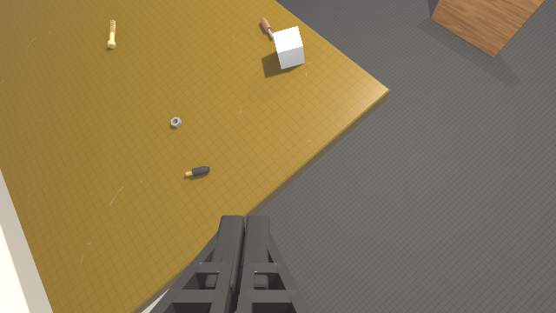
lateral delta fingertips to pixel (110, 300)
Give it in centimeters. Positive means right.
-18.9
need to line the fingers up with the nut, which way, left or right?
left
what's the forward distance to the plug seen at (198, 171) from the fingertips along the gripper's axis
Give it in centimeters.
21.5
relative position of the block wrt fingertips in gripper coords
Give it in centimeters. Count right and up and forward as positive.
3.0, 1.6, 30.7
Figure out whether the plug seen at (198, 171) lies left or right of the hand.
left
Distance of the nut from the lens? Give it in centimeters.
37.8
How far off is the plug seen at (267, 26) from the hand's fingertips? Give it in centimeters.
38.0
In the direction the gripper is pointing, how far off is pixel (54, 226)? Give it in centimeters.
19.5
